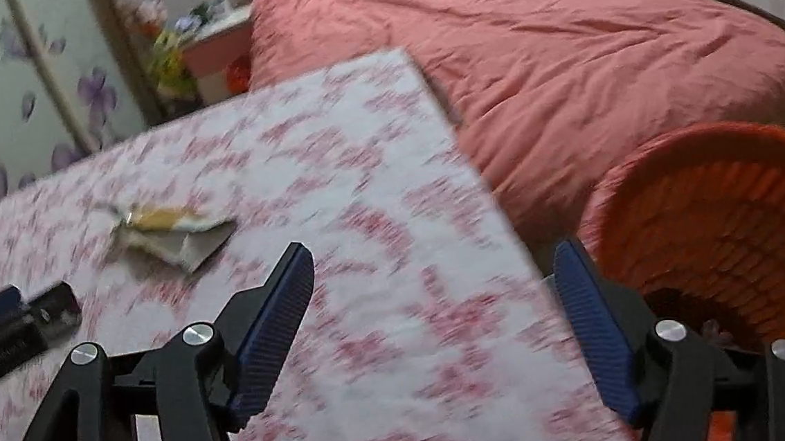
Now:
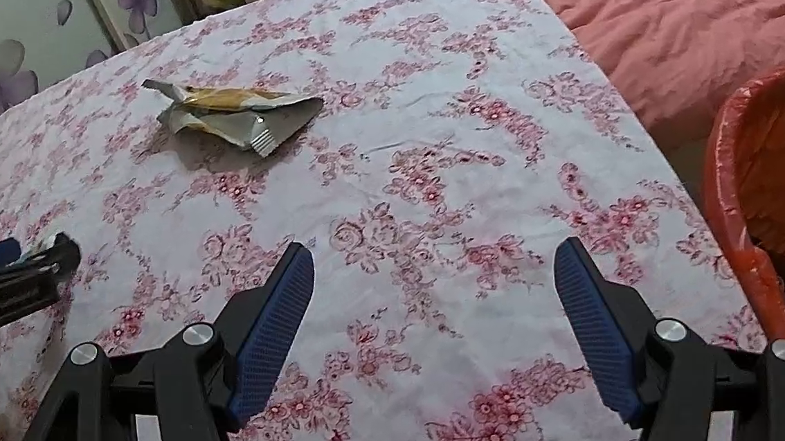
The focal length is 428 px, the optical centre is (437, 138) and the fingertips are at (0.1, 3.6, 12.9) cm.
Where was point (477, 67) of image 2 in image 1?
[363, 180]
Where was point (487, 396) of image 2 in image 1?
out of view
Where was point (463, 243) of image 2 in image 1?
[339, 339]
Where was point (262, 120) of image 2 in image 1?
[190, 239]
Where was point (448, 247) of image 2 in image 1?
[328, 343]
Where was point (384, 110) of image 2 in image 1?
[286, 226]
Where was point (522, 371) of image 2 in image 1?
[379, 440]
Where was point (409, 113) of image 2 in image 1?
[305, 227]
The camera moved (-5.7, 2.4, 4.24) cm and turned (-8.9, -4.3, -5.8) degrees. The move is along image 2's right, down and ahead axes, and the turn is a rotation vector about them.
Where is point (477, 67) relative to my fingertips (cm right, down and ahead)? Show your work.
Match in image 1: (363, 180)
Lens distortion: small
With the camera's turn undone = (363, 180) rotated by (8.9, 4.3, 5.8) degrees = (395, 107)
Disparity in x = 395 - 477 = -82 px
Pixels from centre = 395 - 437 = -42 px
Depth = (focal length * move right - pixels from centre * move ahead) / disparity = (428 * (-5.7) - (-42) * 4.24) / (-82) = (-2439.6 - (-178.08)) / (-82) = -2261.52 / (-82) = 27.6 cm
Right of the camera = (x - centre x) * depth / focal length = (477 - 437) * 27.6 / 428 = 2.6 cm
Down from the camera = (y - centre y) * depth / focal length = (67 - 138) * 27.6 / 428 = -4.6 cm
Offset = (right, down, depth) - fingertips = (2.6, -4.6, 27.6) - (0.1, 3.6, 12.9) = (2.5, -8.2, 14.7) cm
Would closing now pinch that exact spot? no
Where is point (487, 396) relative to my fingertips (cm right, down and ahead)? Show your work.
Match in image 1: out of view, so can't triangulate
Depth by eye ≈ 13.3 cm
Right of the camera ≈ 1.8 cm
Down from the camera ≈ 9.3 cm
Offset = (right, down, depth) - fingertips = (1.8, 9.3, 13.3) - (0.1, 3.6, 12.9) = (1.7, 5.7, 0.4) cm
Would closing now pinch that exact spot? no
